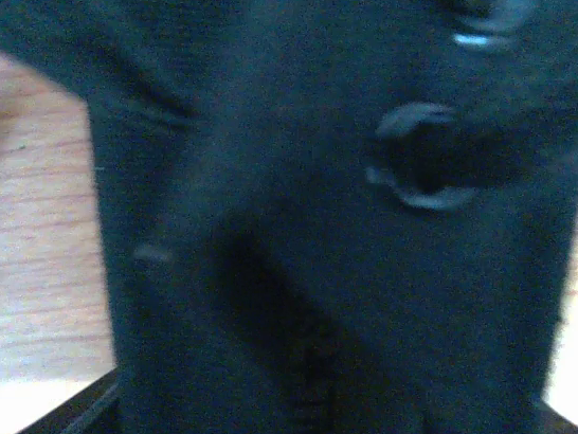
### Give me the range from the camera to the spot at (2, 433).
10.1cm

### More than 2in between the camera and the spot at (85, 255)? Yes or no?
yes

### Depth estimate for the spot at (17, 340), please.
9.6cm

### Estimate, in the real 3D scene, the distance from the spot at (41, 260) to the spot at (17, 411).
4.0cm

